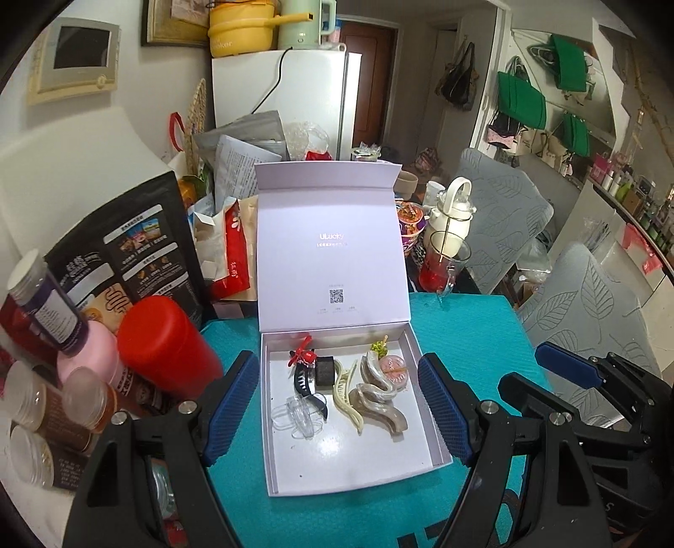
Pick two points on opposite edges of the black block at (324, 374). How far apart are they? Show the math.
Actual size: about 4.3 cm
Opposite edges: (324, 356), (324, 387)
Size in pixels = 387 - 356 = 31 px
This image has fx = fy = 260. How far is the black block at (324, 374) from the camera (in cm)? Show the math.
Depth = focal length * actual size / size in pixels = 260 * 4.3 / 31 = 36.1 cm
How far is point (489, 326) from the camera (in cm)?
43.7
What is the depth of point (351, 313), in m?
0.365
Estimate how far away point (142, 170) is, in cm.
34.6
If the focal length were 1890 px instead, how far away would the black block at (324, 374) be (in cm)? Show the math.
Depth = focal length * actual size / size in pixels = 1890 * 4.3 / 31 = 262.2 cm
